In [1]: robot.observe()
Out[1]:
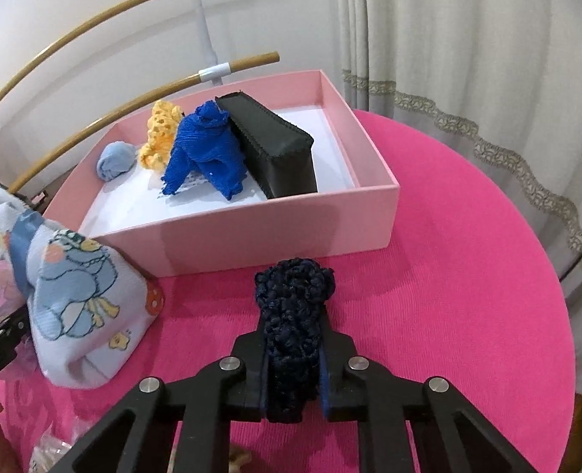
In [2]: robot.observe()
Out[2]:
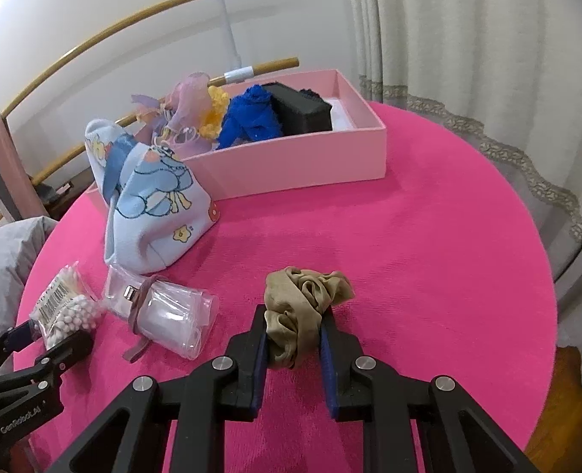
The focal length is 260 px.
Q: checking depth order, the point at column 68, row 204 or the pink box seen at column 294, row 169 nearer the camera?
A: The pink box seen at column 294, row 169.
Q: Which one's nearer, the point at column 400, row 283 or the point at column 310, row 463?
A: The point at column 310, row 463.
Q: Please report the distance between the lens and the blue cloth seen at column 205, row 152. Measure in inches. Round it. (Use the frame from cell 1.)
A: 7 inches.
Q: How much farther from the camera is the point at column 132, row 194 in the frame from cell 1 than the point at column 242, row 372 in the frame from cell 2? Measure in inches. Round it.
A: 6 inches.
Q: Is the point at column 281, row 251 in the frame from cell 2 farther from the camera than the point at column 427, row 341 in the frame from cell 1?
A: Yes.
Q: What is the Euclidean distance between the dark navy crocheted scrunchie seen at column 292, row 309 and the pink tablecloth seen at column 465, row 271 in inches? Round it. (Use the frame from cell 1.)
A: 4 inches.
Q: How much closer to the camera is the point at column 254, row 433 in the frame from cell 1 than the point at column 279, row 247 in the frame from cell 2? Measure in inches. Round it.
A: 3 inches.
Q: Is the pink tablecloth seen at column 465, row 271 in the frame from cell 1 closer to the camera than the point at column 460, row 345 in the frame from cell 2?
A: No.
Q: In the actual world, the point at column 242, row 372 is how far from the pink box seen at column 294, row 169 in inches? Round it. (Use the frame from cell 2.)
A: 6 inches.
